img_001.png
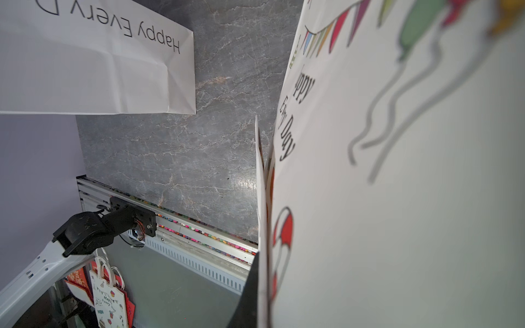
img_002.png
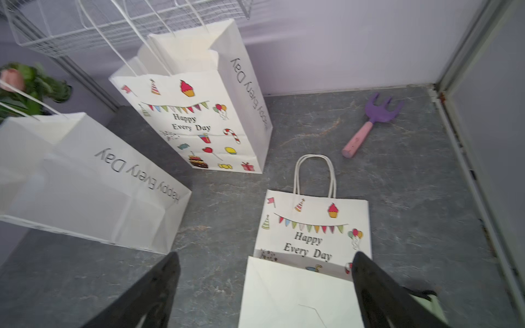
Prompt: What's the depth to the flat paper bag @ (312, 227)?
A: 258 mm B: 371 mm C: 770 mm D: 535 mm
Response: B: 371 mm

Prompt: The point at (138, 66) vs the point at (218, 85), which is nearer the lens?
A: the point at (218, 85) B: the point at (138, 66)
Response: A: the point at (218, 85)

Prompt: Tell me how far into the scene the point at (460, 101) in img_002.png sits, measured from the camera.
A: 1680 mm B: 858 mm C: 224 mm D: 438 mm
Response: D: 438 mm

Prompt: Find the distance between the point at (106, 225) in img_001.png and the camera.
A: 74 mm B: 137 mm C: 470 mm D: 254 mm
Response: C: 470 mm

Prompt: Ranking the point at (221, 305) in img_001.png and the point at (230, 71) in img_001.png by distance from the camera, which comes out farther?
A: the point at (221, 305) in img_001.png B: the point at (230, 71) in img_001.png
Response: A: the point at (221, 305) in img_001.png

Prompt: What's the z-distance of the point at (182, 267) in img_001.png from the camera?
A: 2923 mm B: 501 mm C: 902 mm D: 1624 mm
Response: B: 501 mm

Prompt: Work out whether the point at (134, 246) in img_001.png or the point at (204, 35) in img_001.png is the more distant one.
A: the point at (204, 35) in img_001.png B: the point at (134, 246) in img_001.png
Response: B: the point at (134, 246) in img_001.png

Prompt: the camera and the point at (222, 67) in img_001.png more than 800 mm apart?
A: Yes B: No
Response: B: No

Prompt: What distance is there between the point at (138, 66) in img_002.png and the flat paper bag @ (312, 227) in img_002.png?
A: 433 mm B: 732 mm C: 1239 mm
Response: A: 433 mm

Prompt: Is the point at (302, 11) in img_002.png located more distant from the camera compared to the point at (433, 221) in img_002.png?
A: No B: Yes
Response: B: Yes

